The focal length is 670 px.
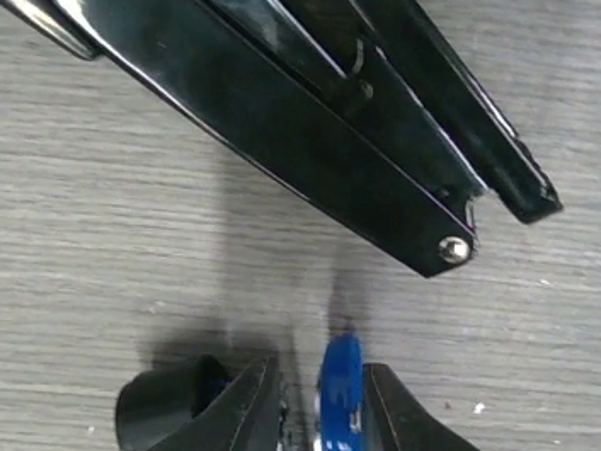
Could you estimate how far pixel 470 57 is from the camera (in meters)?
0.15

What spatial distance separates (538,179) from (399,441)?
2.52 inches

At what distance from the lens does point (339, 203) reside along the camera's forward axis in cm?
13.7

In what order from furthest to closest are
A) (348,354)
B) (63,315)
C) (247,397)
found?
1. (63,315)
2. (348,354)
3. (247,397)

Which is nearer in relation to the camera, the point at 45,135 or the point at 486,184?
the point at 486,184

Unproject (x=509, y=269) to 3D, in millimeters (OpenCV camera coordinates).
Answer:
(53, 11, 168)

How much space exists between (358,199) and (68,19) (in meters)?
0.06

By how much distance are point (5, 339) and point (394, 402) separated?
12.2cm

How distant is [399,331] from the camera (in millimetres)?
176

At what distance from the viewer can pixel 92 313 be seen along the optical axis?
0.18m

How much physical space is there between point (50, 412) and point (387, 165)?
126 mm

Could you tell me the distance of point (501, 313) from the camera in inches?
6.79

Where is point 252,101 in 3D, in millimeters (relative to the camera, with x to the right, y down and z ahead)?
(-9, -23, 131)

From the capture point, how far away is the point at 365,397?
0.13m

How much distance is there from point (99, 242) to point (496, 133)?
101 millimetres

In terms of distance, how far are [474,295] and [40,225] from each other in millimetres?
112

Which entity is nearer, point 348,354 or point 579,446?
point 348,354

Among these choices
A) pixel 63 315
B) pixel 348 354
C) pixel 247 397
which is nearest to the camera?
pixel 247 397

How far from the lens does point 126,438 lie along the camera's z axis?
0.17 metres

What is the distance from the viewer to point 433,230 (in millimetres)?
138

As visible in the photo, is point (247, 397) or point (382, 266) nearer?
point (247, 397)

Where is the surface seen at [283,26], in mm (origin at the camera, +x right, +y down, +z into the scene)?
(-3, -36, 128)

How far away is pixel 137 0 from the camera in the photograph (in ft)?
0.41
